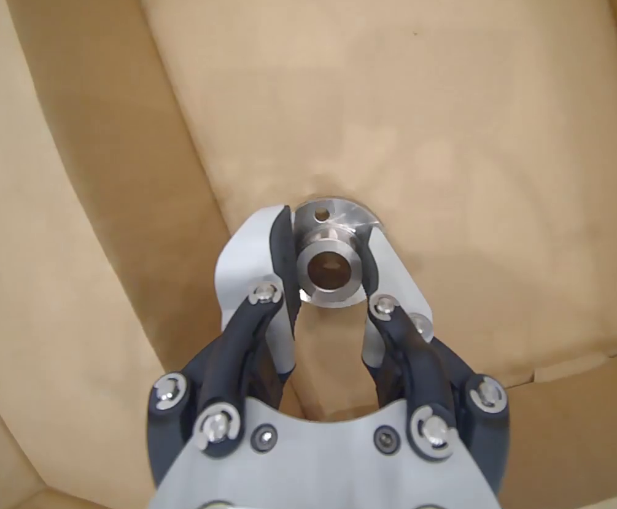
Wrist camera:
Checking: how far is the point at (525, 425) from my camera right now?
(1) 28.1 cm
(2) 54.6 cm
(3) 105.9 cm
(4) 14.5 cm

(4)

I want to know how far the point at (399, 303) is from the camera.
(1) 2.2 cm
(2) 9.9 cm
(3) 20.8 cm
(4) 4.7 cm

(2)

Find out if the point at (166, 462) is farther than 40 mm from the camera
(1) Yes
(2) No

(1)

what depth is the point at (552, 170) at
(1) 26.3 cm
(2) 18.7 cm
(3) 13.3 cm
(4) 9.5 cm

(3)

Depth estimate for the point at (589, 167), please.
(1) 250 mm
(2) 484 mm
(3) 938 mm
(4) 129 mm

(4)

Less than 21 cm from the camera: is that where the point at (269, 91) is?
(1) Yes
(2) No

(1)

